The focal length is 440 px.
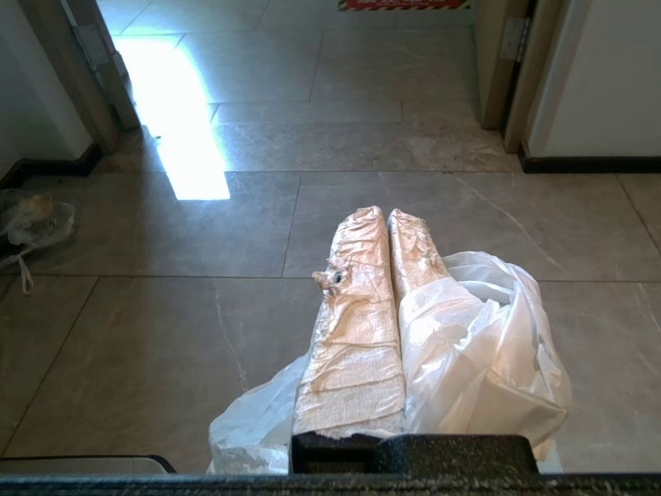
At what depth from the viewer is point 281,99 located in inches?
60.26

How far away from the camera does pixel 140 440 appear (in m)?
0.755

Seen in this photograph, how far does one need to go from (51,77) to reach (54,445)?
2.928 ft

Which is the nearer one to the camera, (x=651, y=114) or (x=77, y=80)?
(x=651, y=114)

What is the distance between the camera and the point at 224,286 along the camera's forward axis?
3.200 ft

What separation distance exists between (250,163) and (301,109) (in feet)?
1.057

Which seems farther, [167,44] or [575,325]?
[167,44]

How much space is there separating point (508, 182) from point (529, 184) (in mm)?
54

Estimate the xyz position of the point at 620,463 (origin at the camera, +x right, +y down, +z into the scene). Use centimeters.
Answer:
(45.2, 33.6, 67.2)

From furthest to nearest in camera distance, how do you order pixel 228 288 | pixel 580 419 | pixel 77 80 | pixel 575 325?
1. pixel 77 80
2. pixel 228 288
3. pixel 575 325
4. pixel 580 419

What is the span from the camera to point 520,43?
1.115 meters

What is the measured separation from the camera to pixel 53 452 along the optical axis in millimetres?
749

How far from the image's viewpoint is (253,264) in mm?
1012

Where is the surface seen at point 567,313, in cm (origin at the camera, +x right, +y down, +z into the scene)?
(47.1, 13.0, 87.0)

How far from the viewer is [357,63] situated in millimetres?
1688

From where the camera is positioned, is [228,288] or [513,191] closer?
[228,288]

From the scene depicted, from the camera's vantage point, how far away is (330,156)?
1279mm

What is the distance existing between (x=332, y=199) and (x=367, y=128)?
1.131ft

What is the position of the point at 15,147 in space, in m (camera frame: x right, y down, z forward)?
(-0.869, -0.276, 1.249)

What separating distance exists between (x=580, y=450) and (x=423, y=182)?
2.325ft

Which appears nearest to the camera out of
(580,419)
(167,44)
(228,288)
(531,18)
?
(580,419)

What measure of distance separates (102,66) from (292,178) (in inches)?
24.77

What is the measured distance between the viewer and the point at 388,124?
137.7 cm
